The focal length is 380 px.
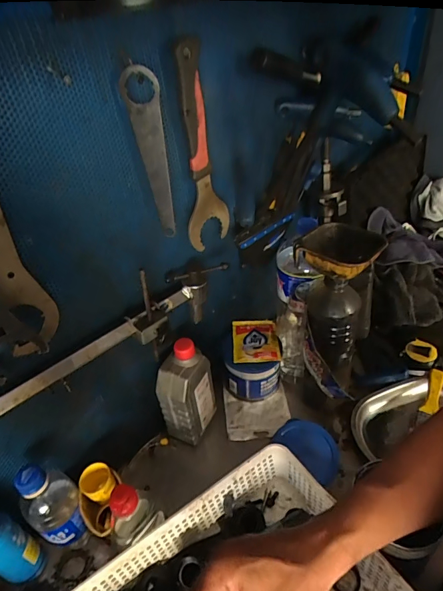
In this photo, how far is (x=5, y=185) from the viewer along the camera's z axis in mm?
345

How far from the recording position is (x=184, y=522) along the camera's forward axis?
47.1cm

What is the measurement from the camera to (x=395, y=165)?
2.544ft

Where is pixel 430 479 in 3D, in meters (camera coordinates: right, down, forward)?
(0.192, 0.169, 0.345)

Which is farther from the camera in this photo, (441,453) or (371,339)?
(371,339)

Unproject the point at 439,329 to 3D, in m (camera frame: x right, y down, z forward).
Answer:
(0.401, 0.062, 0.690)

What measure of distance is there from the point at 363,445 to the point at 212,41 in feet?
1.919

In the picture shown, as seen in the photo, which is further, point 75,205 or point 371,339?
point 371,339

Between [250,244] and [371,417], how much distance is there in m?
0.349

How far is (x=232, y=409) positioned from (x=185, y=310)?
8.57 inches

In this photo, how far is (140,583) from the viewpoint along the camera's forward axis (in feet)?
1.498

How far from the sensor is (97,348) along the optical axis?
1.490 ft

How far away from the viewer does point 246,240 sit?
57.1cm

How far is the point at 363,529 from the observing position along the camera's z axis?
1.020 feet

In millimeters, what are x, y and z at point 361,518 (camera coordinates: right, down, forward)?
(118, 187, 314)

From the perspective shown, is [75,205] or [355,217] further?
[355,217]

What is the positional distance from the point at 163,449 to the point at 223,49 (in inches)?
22.53

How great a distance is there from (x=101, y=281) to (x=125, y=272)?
0.110 ft

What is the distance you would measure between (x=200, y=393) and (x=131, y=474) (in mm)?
172

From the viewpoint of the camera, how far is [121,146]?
0.410m

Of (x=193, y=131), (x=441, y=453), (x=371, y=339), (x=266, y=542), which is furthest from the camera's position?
(x=371, y=339)

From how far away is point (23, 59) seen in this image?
31.8 centimetres

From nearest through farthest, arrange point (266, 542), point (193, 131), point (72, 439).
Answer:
point (266, 542) < point (193, 131) < point (72, 439)
